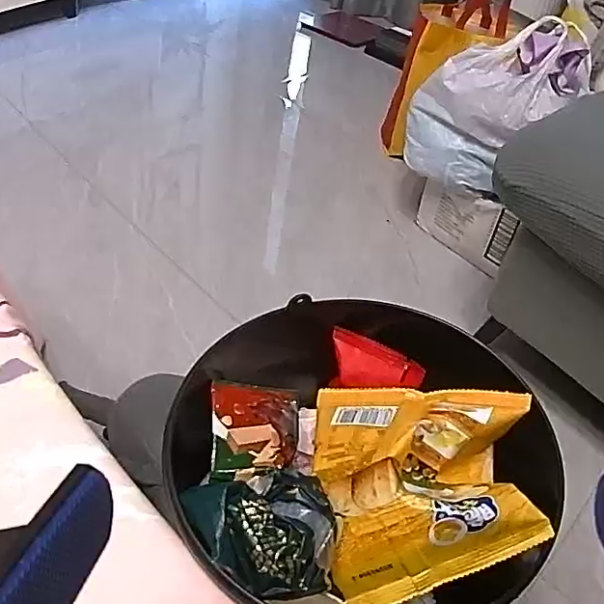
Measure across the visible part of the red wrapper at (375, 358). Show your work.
Actual size ≈ 5.2 cm
Edge pixels: (335, 357), (413, 360)
Size in pixels = √((413 - 335)² + (360 - 357)²) = 78 px
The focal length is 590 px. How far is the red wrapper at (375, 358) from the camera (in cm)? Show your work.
Distance = focal length · actual size / size in pixels = 590 · 5.2 / 78 = 39.3 cm
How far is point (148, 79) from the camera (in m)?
1.480
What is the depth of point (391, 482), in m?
0.286
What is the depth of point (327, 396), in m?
0.375
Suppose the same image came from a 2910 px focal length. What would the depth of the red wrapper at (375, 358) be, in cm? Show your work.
Distance = focal length · actual size / size in pixels = 2910 · 5.2 / 78 = 194.0 cm
